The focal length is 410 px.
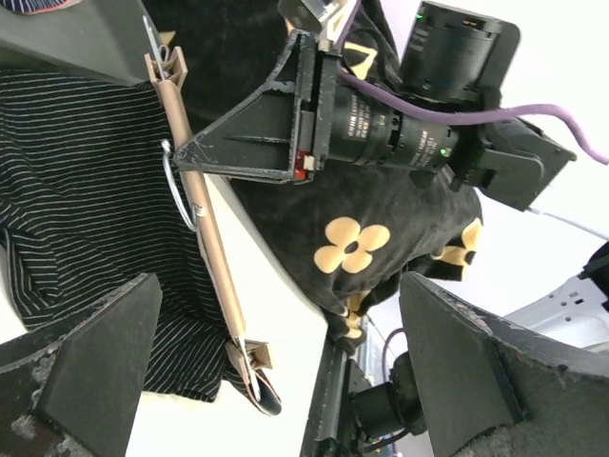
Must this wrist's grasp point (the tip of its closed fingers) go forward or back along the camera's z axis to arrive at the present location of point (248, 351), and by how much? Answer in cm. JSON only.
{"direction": "forward", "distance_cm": 14.8}

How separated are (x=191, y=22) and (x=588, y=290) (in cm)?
55.8

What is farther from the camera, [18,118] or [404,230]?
[404,230]

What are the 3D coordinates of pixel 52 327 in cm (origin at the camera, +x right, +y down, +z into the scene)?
(-6.0, 2.3, 9.4)

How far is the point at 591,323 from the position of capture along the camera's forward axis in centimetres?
43.4

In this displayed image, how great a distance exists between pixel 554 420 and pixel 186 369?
27.9 cm

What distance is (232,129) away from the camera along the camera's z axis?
0.28m

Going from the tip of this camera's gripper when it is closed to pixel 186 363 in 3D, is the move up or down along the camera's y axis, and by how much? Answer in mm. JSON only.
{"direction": "down", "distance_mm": 82}

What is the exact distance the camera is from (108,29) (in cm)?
50.5

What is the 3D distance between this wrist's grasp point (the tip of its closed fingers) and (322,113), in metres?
0.16

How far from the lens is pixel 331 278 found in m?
0.61

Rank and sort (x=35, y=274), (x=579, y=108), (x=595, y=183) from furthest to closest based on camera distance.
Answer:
(x=579, y=108), (x=595, y=183), (x=35, y=274)

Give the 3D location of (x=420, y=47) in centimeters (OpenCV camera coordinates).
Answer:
(7.9, -12.5, 28.6)

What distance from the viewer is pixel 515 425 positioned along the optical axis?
0.255ft

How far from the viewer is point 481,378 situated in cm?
9.0

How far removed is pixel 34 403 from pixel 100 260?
25.5cm

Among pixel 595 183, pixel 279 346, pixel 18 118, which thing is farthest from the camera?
pixel 279 346

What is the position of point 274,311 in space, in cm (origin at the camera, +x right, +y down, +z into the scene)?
(-4.0, 10.9, 53.9)

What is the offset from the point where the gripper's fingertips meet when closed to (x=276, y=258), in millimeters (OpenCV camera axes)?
(-35, 26, 476)

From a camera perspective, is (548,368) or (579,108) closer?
(548,368)

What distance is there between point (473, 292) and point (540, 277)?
11.6 cm

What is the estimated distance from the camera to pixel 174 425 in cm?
31.1

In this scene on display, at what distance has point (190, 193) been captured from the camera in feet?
0.92

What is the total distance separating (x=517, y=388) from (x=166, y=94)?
0.27 metres

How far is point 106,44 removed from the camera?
49.7 cm

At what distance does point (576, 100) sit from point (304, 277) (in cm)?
51.4
